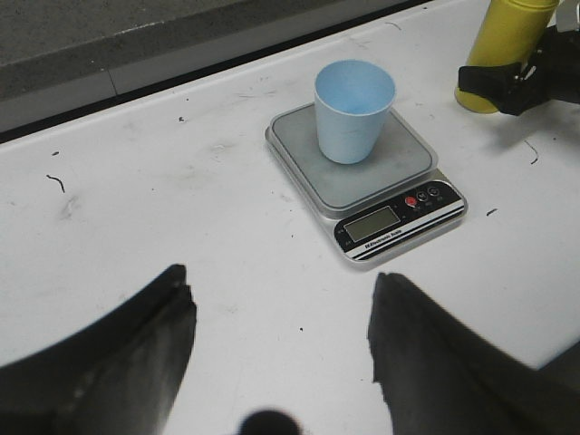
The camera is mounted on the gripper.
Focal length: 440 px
Q: Rotating the picture 90 degrees counterclockwise, which would sit farther right, the cup or the bottle at (514, 24)? Answer in JSON.
A: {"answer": "the cup"}
Q: If a tool must reach the cup from the side facing the bottle at (514, 24), is that left or right, from the camera's view? Answer in JSON.
A: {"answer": "right"}
Q: Was the camera aimed too far left to have the scale at (387, 203) centred? Answer in JSON.
A: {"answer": "yes"}
Q: If this photo were rotated 90 degrees counterclockwise, would the bottle at (514, 24) end up above or below the cup? Answer in JSON.
A: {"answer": "above"}
